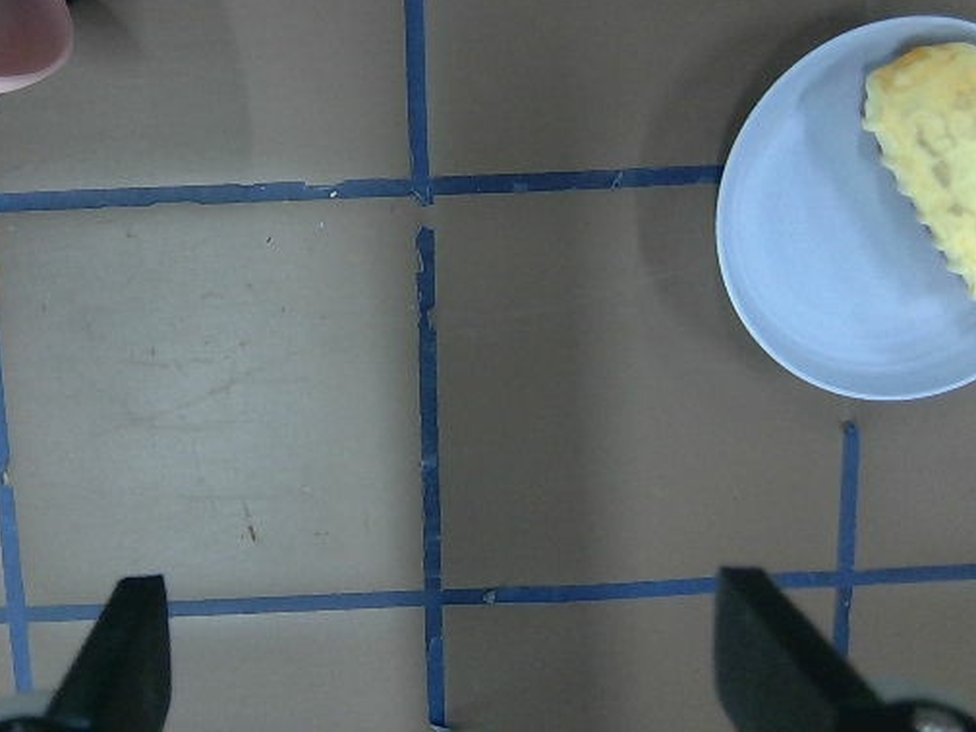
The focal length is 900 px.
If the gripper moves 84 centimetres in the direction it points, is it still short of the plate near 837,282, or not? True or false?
False.
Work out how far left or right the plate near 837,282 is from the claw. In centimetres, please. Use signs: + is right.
24.4
